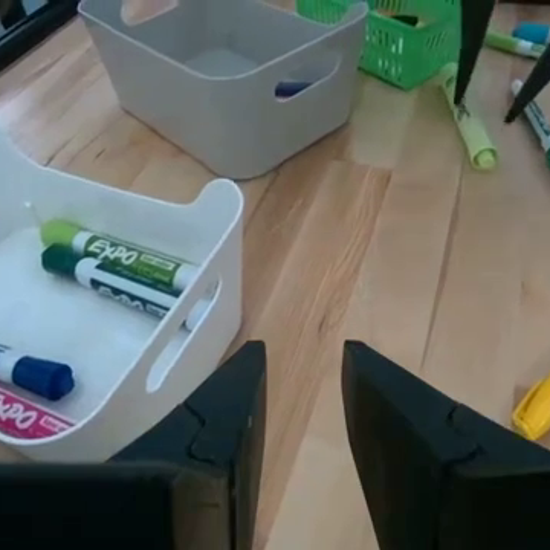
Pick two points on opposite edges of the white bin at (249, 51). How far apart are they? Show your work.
True size ≈ 18.8 cm
Opposite edges: (115, 89), (353, 89)
Apparent size = 353 − 115 = 238 px
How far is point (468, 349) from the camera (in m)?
0.248
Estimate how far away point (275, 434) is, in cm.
22.8
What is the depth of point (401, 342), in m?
0.254
